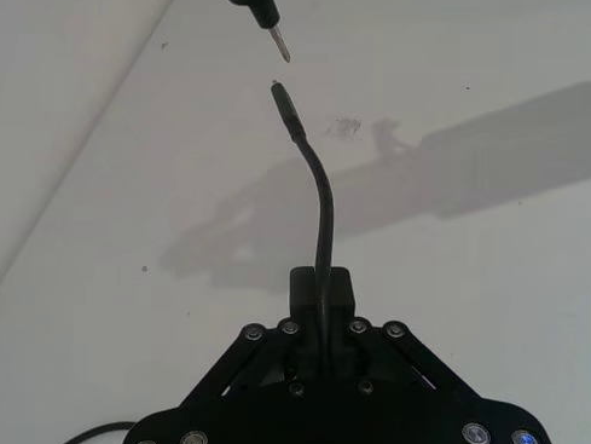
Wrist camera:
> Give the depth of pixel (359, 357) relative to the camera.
Maybe 14.2 cm.
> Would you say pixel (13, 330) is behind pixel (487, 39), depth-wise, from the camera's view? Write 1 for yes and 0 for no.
1
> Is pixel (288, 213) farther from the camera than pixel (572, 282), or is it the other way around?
That's pixel (288, 213).
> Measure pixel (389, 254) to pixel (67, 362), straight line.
25.1 cm
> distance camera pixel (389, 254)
Pixel (389, 254) sits about 27.3 cm away.
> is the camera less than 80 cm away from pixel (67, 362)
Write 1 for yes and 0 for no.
1
